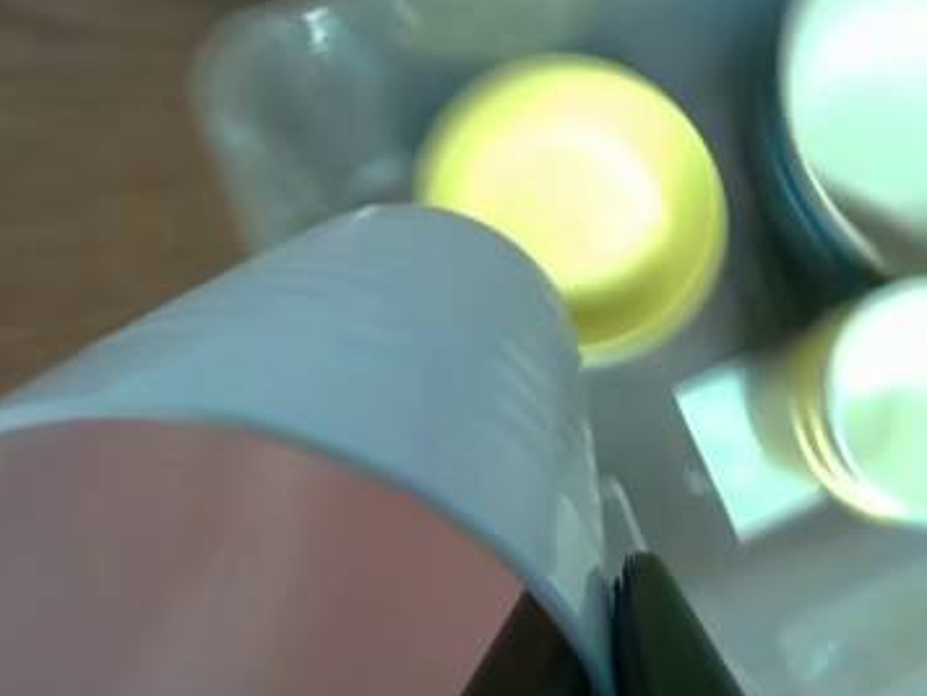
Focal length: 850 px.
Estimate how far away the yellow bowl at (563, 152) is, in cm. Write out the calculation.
Physical size ≈ 12.8 cm
Edge pixels: (475, 81), (701, 301)
Apparent size = √((701 - 475)² + (301 - 81)²) = 315 px
Distance = focal length × physical size / apparent size = 850 × 12.8 / 315 = 34.5 cm
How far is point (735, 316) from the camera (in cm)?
40.7
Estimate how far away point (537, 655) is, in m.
0.069
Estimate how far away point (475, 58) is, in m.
0.410
